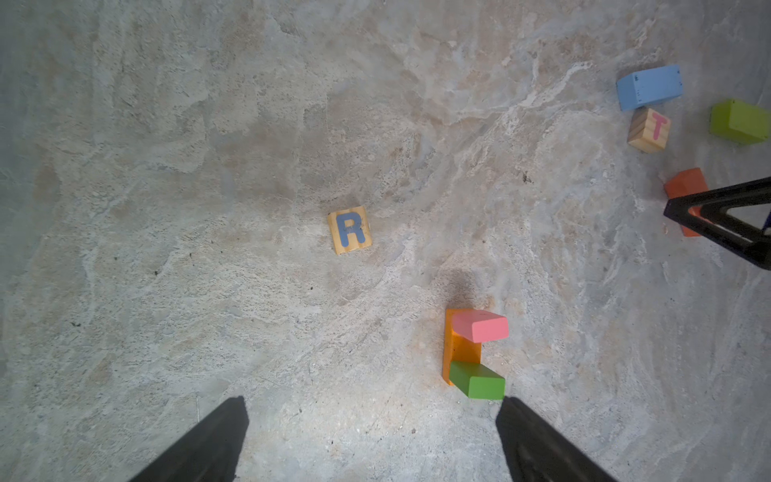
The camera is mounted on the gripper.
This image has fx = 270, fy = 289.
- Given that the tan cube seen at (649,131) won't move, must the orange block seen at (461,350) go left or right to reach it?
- right
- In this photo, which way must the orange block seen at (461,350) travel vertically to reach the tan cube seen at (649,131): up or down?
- up
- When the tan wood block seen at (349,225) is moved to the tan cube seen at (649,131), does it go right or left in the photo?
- right
